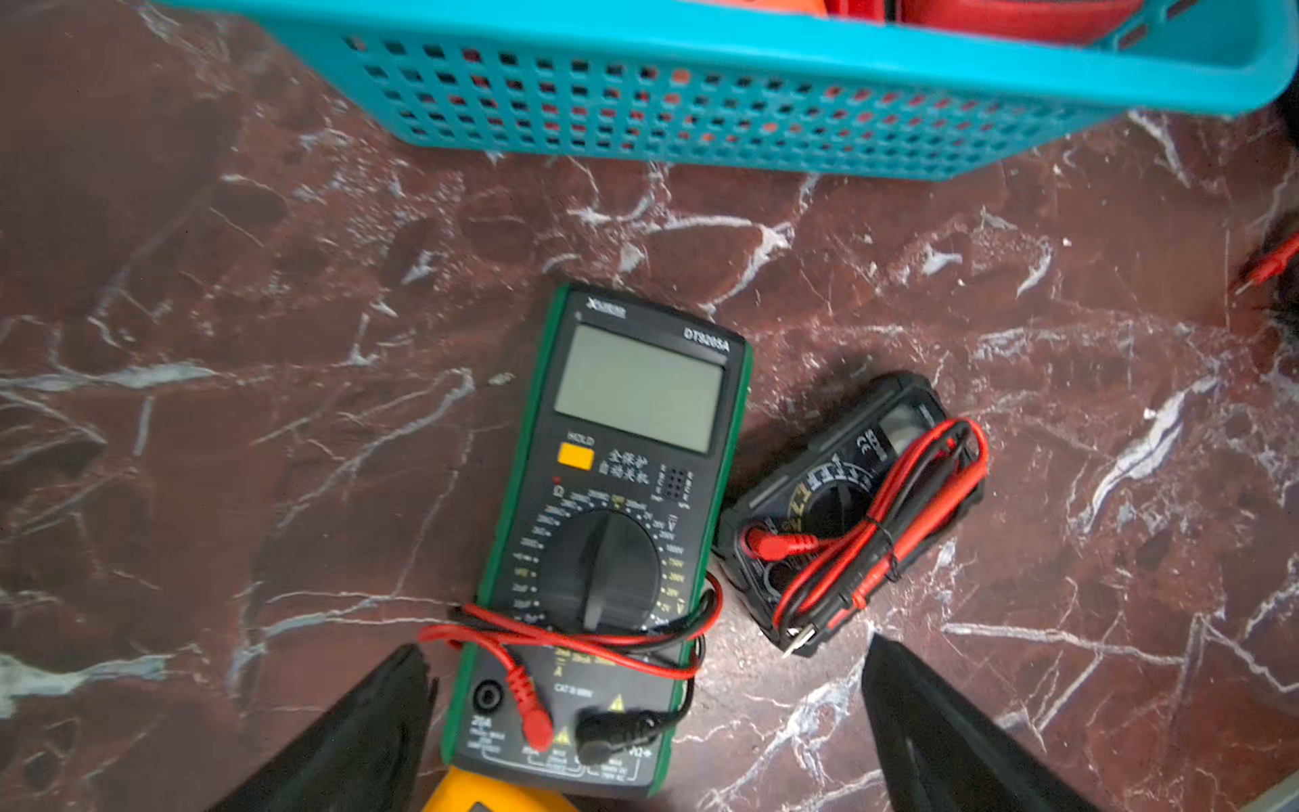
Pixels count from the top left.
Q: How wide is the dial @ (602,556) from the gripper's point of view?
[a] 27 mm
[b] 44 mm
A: [b] 44 mm
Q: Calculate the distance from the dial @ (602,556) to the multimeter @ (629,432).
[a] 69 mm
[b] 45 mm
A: [b] 45 mm
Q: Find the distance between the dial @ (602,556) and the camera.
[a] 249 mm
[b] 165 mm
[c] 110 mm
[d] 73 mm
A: [b] 165 mm
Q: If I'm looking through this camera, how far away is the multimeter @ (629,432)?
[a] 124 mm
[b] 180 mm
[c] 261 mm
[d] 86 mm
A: [b] 180 mm
